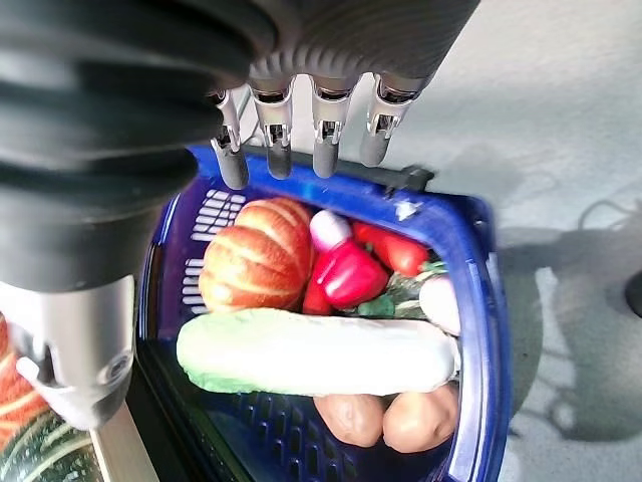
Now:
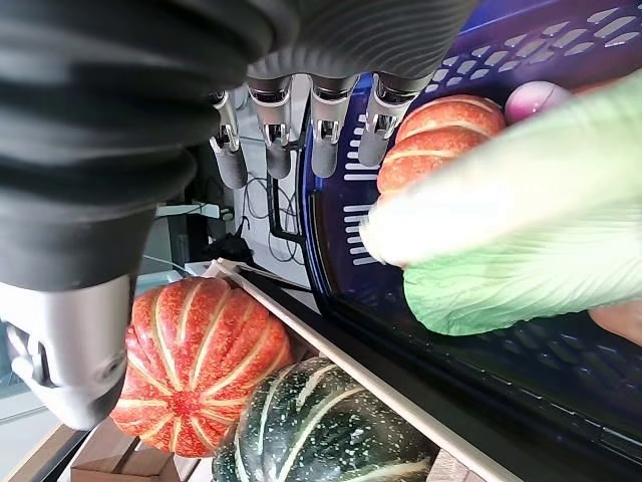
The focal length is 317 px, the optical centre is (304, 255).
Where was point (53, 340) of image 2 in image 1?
on the gripper
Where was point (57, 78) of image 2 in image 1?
on the gripper
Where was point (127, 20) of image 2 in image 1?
on the gripper
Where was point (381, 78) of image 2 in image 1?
on the gripper
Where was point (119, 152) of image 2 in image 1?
on the gripper
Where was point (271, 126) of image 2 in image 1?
on the gripper
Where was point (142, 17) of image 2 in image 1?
on the gripper
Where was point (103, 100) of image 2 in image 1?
on the gripper
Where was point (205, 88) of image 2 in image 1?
on the gripper
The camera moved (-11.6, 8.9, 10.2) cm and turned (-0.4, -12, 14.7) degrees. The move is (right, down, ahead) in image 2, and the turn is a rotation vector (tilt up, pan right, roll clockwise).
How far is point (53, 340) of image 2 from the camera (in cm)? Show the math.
Match in image 1: it moves with the camera, so can't triangulate
Estimated depth ≈ 6.4 cm
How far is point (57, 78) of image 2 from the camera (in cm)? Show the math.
Match in image 1: it moves with the camera, so can't triangulate
Estimated depth ≈ 4.0 cm
